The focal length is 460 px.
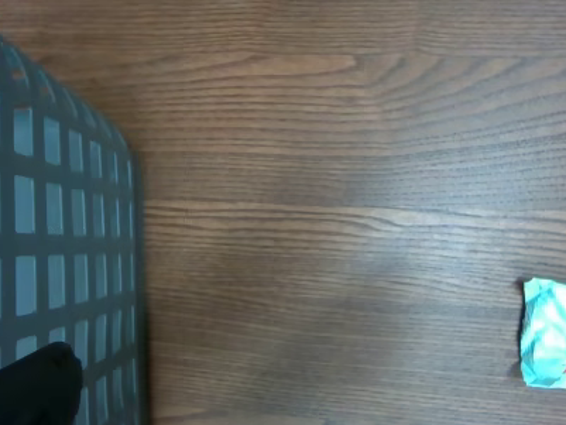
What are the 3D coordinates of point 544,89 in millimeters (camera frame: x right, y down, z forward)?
(202, -95, 336)

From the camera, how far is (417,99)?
0.35 meters

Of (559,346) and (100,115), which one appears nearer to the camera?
(559,346)

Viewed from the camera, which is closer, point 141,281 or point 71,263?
point 71,263

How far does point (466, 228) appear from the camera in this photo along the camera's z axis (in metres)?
0.34

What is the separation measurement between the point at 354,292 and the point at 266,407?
11.2cm

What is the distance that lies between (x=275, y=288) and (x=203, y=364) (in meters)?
0.08

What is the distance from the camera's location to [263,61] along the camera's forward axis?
37.7cm

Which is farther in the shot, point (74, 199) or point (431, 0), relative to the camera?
point (431, 0)

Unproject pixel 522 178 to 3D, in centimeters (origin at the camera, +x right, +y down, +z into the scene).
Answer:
(18.3, -2.6, 33.3)

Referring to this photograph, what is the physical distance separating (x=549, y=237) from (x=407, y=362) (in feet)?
0.47

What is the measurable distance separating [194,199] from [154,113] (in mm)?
81

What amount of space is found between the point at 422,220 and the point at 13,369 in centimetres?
30.5

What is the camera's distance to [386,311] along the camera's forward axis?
13.58 inches

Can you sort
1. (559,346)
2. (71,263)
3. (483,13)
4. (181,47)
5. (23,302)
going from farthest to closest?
1. (181,47)
2. (483,13)
3. (71,263)
4. (23,302)
5. (559,346)

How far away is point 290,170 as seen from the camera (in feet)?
1.20

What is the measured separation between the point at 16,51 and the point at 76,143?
0.05 m

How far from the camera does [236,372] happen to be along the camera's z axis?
36.2 cm

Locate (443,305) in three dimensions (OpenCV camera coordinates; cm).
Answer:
(12.2, 7.0, 33.7)

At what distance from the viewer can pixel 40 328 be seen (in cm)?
22.3

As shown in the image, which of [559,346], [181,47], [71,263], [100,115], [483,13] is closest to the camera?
[559,346]

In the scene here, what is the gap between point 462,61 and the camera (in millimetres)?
348

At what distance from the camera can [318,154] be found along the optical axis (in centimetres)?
36.3
